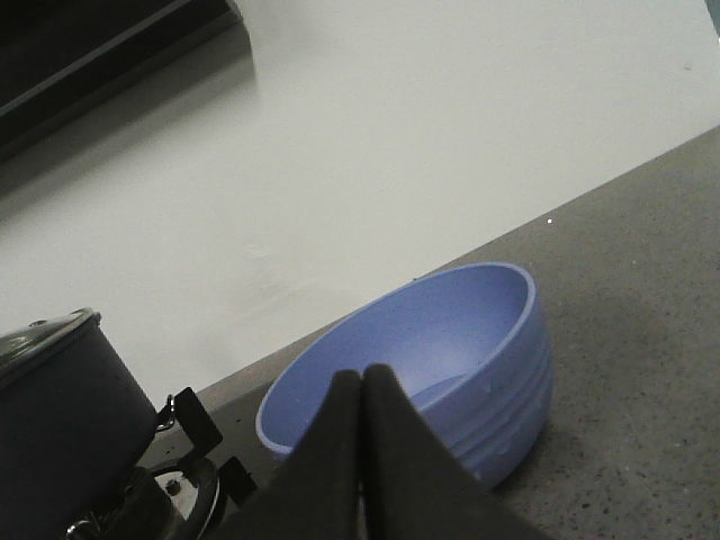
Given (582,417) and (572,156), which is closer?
(582,417)

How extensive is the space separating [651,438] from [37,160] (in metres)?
0.59

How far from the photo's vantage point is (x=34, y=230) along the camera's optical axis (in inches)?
22.77

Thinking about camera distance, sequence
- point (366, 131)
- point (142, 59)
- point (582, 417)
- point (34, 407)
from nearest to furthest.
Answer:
point (582, 417) < point (34, 407) < point (142, 59) < point (366, 131)

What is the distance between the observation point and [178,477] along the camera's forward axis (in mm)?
412

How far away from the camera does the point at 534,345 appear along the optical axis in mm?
219

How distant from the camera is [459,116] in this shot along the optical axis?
572 mm

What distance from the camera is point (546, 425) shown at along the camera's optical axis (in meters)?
0.27

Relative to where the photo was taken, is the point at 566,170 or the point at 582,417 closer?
the point at 582,417

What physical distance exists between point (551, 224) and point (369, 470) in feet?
1.58

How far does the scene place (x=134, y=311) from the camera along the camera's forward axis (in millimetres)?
601

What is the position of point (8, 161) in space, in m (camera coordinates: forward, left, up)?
(0.562, 0.360, 0.098)

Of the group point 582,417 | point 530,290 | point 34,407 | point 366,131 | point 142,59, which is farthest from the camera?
point 366,131

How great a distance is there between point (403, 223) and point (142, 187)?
10.83 inches

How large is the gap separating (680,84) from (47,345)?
1.994ft

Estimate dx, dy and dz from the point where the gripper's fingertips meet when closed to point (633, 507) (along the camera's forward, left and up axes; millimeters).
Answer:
(89, -99, -61)

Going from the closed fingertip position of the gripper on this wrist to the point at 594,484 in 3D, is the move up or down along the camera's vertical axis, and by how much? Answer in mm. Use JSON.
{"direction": "down", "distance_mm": 60}

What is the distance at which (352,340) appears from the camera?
0.34 metres

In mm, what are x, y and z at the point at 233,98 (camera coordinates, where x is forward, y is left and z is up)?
(558, 132, 161)

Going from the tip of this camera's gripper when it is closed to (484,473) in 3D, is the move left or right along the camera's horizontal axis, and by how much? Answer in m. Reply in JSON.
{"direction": "right", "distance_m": 0.046}

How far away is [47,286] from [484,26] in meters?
0.53

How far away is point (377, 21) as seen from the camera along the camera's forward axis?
54.9 centimetres

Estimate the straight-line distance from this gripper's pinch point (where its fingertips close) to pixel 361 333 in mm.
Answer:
227

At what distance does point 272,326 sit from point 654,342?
41.2 centimetres

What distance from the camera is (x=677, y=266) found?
348 mm

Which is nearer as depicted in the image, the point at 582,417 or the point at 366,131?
the point at 582,417

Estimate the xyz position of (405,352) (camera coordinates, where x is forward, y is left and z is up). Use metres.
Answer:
(0.345, -0.026, -0.059)
